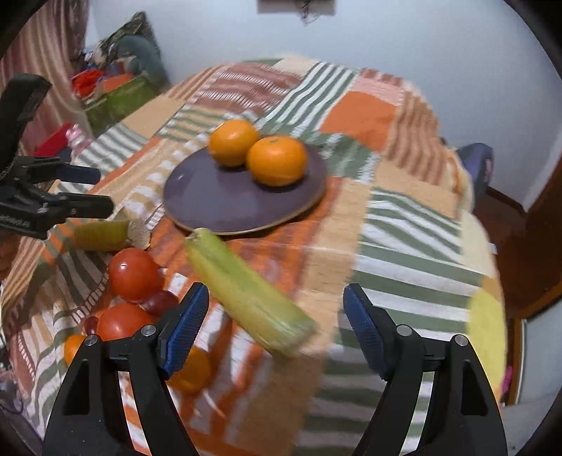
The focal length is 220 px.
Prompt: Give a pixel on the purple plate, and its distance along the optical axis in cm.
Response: x=211, y=207, 22.0 cm

